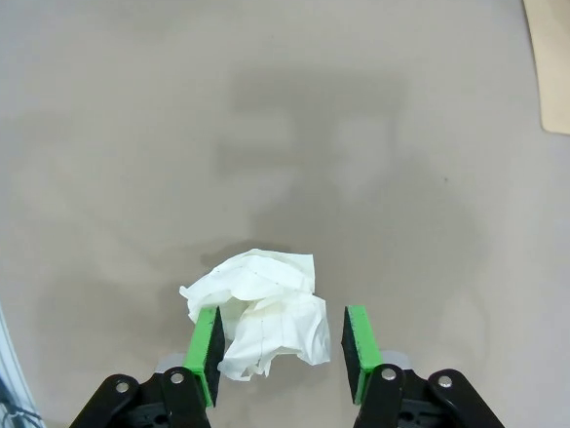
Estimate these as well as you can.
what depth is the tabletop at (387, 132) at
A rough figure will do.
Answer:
154 millimeters
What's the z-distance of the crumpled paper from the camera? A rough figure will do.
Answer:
125 millimeters
